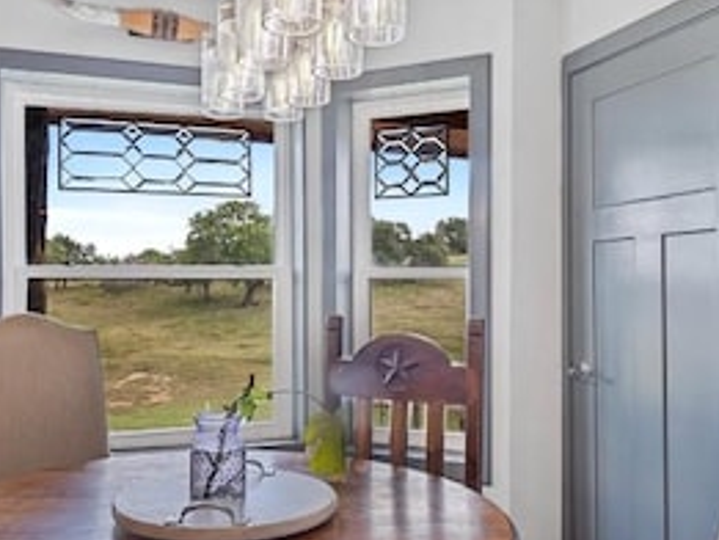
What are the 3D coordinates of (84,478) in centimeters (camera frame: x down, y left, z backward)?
(48, 64, -188)

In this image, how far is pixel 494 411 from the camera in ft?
10.3

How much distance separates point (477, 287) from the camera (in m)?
3.18

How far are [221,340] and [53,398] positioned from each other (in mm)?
1303

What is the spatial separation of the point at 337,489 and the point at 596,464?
1551 millimetres

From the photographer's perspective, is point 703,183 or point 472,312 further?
point 472,312

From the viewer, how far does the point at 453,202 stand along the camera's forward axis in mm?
3464

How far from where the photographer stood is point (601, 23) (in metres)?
2.98

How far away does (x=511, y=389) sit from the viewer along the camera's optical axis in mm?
3105

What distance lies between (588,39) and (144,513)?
7.77 ft

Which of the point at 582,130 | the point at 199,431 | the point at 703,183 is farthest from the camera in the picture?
the point at 582,130

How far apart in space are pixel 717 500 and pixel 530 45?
1721mm

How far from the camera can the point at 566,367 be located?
317 cm

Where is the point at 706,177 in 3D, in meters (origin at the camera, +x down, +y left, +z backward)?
(-0.28, -1.05, -2.55)

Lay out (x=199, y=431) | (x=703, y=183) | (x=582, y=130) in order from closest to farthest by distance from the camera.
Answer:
(x=199, y=431)
(x=703, y=183)
(x=582, y=130)

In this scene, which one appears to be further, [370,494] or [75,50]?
[75,50]

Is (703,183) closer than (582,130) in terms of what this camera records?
Yes

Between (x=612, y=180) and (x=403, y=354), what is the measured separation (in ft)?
3.87

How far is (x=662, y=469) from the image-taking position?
2.72m

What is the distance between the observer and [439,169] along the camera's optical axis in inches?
137

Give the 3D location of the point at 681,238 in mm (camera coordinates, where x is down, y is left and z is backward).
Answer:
(-100, -1016, -2649)

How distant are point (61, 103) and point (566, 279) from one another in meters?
2.11

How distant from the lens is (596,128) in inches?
119
